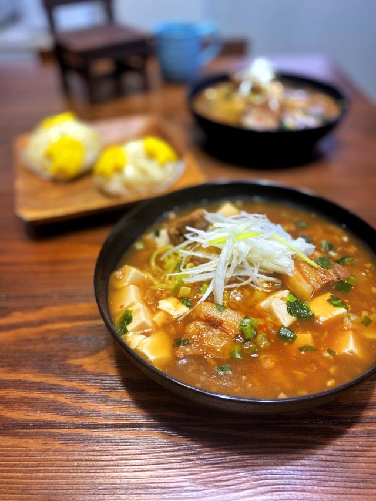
est. distance the blue ceramic cup @ (x=185, y=47) to the white tofu cube @ (x=325, y=308) ... 22.2 in
dist the rice ball @ (x=137, y=167) to the wooden tray @ (x=84, y=188) ... 2.5 in
which farther the rice ball @ (x=137, y=167) vs the blue ceramic cup @ (x=185, y=47) ... the blue ceramic cup
camera-to-wooden tray @ (x=84, y=188) distance ... 25.8 in
closer one (the black ceramic bowl @ (x=262, y=138), the white tofu cube @ (x=325, y=308)) ... the white tofu cube
d(the black ceramic bowl @ (x=262, y=138), the surface at (x=120, y=161)) ... 6.4 in
camera range gap the surface at (x=120, y=161) over the surface at (x=317, y=418) ... 7.4 in
